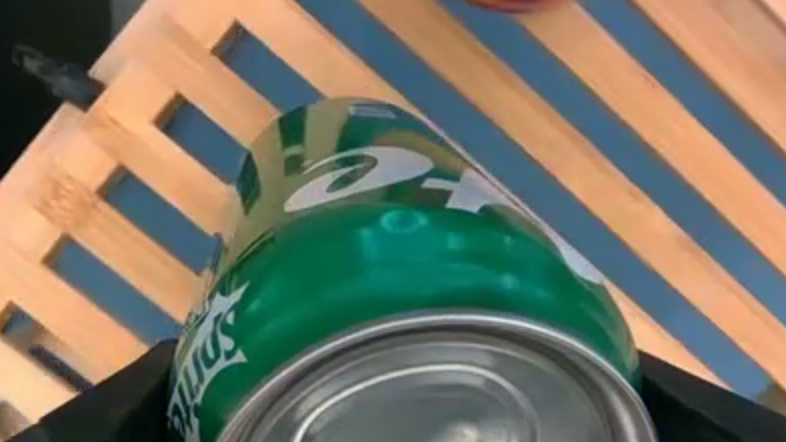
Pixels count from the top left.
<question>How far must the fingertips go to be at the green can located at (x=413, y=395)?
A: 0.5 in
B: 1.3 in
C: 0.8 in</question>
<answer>B</answer>
